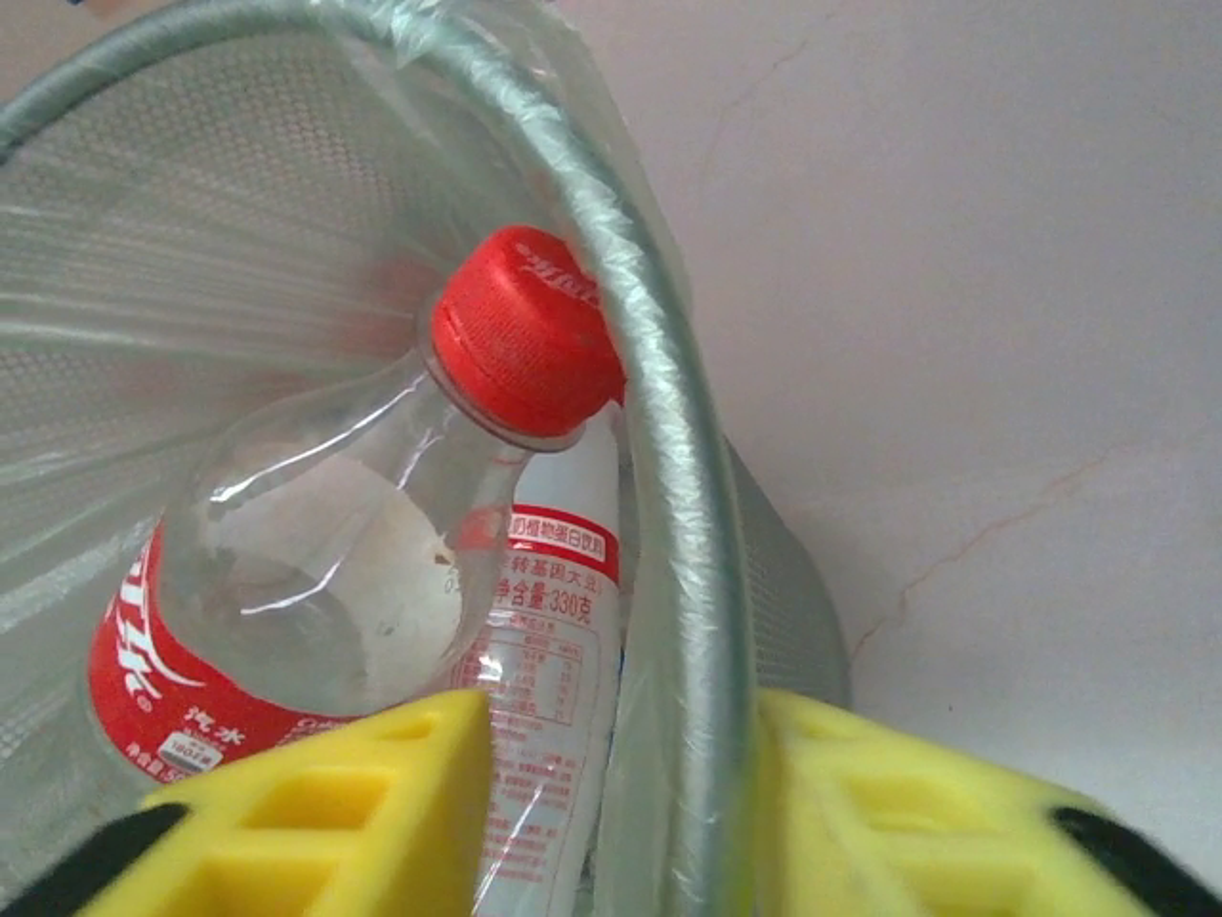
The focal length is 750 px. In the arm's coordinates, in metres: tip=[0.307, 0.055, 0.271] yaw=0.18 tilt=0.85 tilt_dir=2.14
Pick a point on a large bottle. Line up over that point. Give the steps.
Large bottle: pixel (319, 574)
Going straight down, the gripper lands at: (855, 703)
Error right in the image ≈ -0.056 m
Error up in the image ≈ 0.022 m
Image right, in the arm's axes = (cos(yaw), sin(yaw)) = (cos(0.18), sin(0.18)) = (0.984, 0.179)
Image up, in the arm's axes = (-sin(yaw), cos(yaw)) = (-0.179, 0.984)
Move = error right × image right + error up × image up = -0.056 × (0.984, 0.179) + 0.022 × (-0.179, 0.984) = (-0.059, 0.012) m
Goal = tip + move = (0.307, 0.055) + (-0.059, 0.012) = (0.248, 0.067) m
Length of the move = √((-0.059)² + 0.012²) = 0.060 m
Lined up to begin with (within 0.02 m)? 0.060 ≥ 0.02, so no
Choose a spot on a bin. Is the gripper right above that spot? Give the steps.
Bin: pixel (239, 170)
Going straight down, the gripper lands at: (855, 703)
Error right in the image ≈ -0.108 m
Error up in the image ≈ 0.126 m
Image right, in the arm's axes = (cos(yaw), sin(yaw)) = (cos(0.18), sin(0.18)) = (0.984, 0.179)
Image up, in the arm's axes = (-sin(yaw), cos(yaw)) = (-0.179, 0.984)
Move = error right × image right + error up × image up = -0.108 × (0.984, 0.179) + 0.126 × (-0.179, 0.984) = (-0.129, 0.105) m
Goal = tip + move = (0.307, 0.055) + (-0.129, 0.105) = (0.178, 0.160) m
Length of the move = √((-0.129)² + 0.105²) = 0.166 m
Lined up (within 0.02 m)? 0.166 ≥ 0.02, so no
